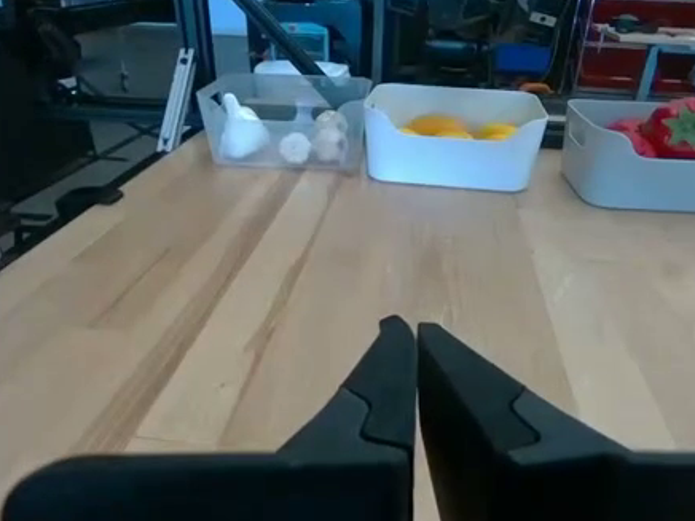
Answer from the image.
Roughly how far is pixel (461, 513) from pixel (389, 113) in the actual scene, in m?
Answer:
My estimate is 0.611 meters.
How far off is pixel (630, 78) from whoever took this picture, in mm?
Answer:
Somewhere near 3351 millimeters.
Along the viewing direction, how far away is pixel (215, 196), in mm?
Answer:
Depth: 536 millimeters.
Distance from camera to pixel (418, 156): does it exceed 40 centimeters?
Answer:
Yes
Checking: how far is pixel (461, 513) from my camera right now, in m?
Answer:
0.073 meters from the camera.
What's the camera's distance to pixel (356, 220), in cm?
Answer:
That's 49.2 centimeters.
